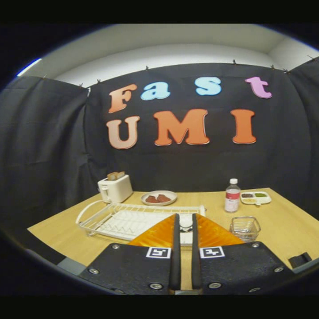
* **measured distance the white boxy toaster @ (115, 187) to the table @ (292, 225):** 71.6 centimeters.
* **depth excess of the white boxy toaster @ (115, 187) over the surface at (104, 273):** 63.1 centimeters.
* **depth margin the surface at (184, 210) over the table @ (292, 225):** 23.4 centimeters.
* **distance from camera to the shallow dish @ (159, 197):** 74.4 centimeters.
* **lens-to-surface at (201, 137) distance:** 77.5 centimeters.
* **the surface at (240, 154) z distance from camera:** 72.1 centimeters.
* **the surface at (183, 151) vs the surface at (84, 254) closest:** The surface at (84, 254).
* **measured distance the shallow dish @ (159, 197) to the surface at (116, 122):** 51.6 centimeters.
